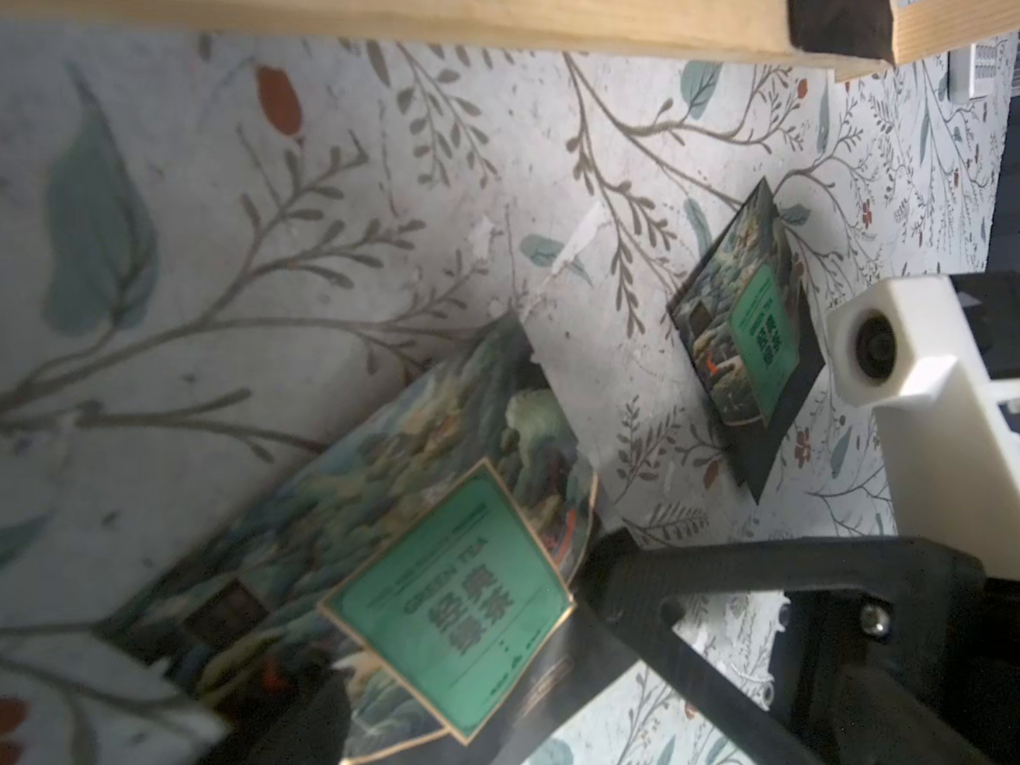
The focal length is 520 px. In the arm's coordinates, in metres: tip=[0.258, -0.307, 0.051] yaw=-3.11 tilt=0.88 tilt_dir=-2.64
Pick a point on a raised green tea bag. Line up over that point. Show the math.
Raised green tea bag: pixel (435, 604)
Where the gripper would land: (485, 633)
Error right in the image: about -0.012 m
Error up in the image: about 0.010 m
Image right, in the arm's axes = (cos(yaw), sin(yaw)) = (cos(-3.11), sin(-3.11)) = (-1.000, -0.032)
Image up, in the arm's axes = (-sin(yaw), cos(yaw)) = (0.032, -1.000)
Move = error right * image right + error up * image up = -0.012 * (-1.000, -0.032) + 0.010 * (0.032, -1.000) = (0.012, -0.010) m
New position = tip + move = (0.258, -0.307) + (0.012, -0.010) = (0.270, -0.317) m
Distance to move = sqrt(0.012^2 + (-0.010)^2) = 0.016 m
Already lined up (within 0.02 m)? 0.016 < 0.02, so yes
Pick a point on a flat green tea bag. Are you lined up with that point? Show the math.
Flat green tea bag: pixel (747, 339)
Where the gripper would land: (485, 633)
Error right in the image: about 0.112 m
Error up in the image: about 0.059 m
Image right, in the arm's axes = (cos(yaw), sin(yaw)) = (cos(-3.11), sin(-3.11)) = (-1.000, -0.032)
Image up, in the arm's axes = (-sin(yaw), cos(yaw)) = (0.032, -1.000)
Move = error right * image right + error up * image up = 0.112 * (-1.000, -0.032) + 0.059 * (0.032, -1.000) = (-0.110, -0.063) m
New position = tip + move = (0.258, -0.307) + (-0.110, -0.063) = (0.148, -0.370) m
Distance to move = sqrt((-0.110)^2 + (-0.063)^2) = 0.127 m
Lined up (within 0.02 m)? 0.127 >= 0.02, so no
